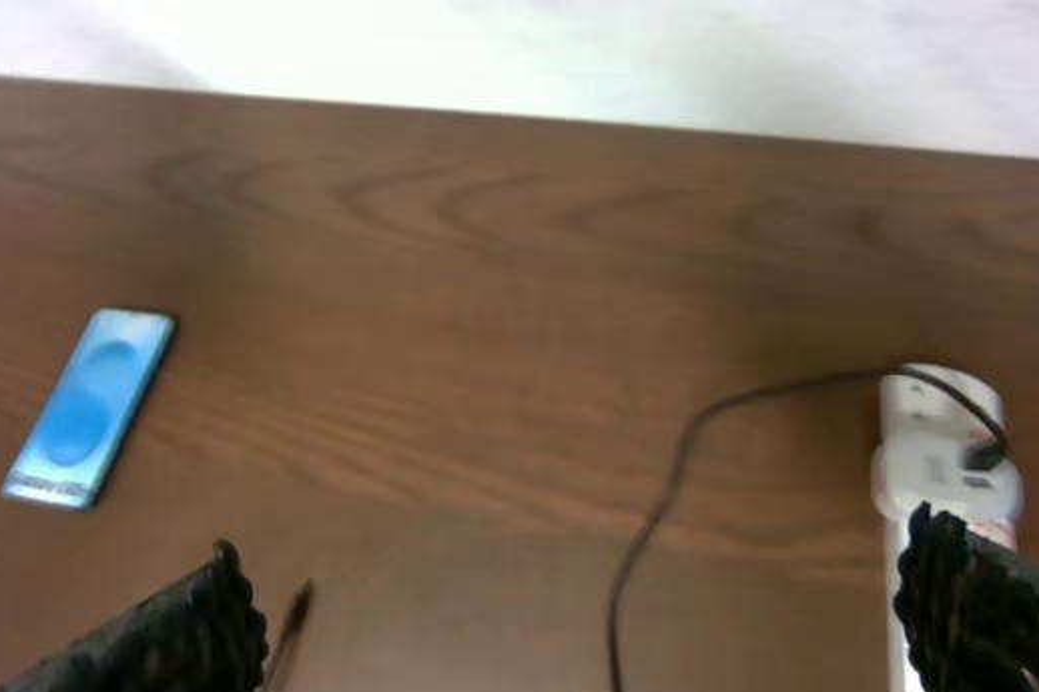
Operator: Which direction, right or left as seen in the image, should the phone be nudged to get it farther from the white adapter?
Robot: left
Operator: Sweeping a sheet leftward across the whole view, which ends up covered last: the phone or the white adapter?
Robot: the phone
